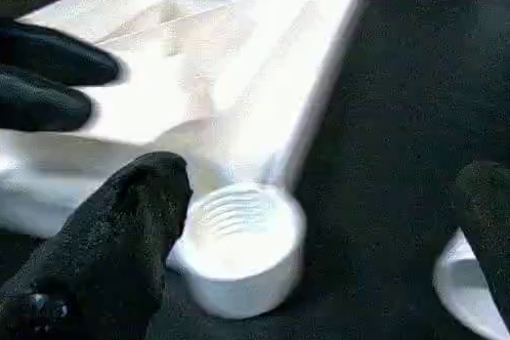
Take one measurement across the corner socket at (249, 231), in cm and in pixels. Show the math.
Physical span ≈ 7.7 cm
Edge pixels: (213, 314), (270, 185)
Span in pixels = √((270 − 213)² + (314 − 185)²) = 141 px
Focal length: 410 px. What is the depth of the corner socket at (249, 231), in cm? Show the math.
Distance = focal length × physical span / span in pixels = 410 × 7.7 / 141 = 22.4 cm
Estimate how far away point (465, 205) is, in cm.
9.0
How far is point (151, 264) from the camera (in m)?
0.08
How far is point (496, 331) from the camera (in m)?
0.20
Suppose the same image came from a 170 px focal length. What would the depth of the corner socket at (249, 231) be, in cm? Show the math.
Distance = focal length × physical span / span in pixels = 170 × 7.7 / 141 = 9.3 cm
